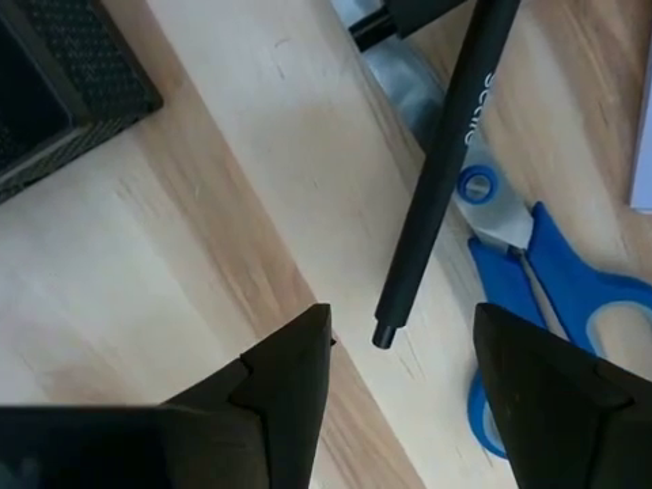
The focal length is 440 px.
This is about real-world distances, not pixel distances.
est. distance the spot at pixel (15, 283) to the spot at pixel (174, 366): 0.066 meters
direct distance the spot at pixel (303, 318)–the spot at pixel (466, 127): 0.061 meters
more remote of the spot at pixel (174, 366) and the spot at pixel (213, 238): the spot at pixel (174, 366)
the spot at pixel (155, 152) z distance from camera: 0.142 meters
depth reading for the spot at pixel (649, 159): 0.113 meters
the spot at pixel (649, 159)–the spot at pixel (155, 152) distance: 0.145 meters
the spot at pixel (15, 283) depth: 0.174 meters
